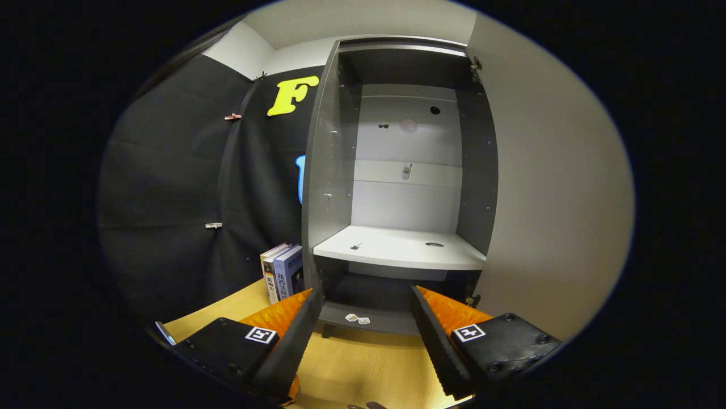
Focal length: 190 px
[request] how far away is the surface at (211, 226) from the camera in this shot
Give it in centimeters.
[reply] 66.5 centimeters
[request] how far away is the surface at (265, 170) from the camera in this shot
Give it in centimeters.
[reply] 72.2 centimeters
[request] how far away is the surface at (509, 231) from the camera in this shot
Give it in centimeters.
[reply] 20.8 centimeters
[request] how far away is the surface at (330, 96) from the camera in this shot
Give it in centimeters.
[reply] 31.9 centimeters
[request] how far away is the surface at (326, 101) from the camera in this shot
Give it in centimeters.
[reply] 30.9 centimeters
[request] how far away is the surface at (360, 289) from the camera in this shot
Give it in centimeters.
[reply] 47.0 centimeters
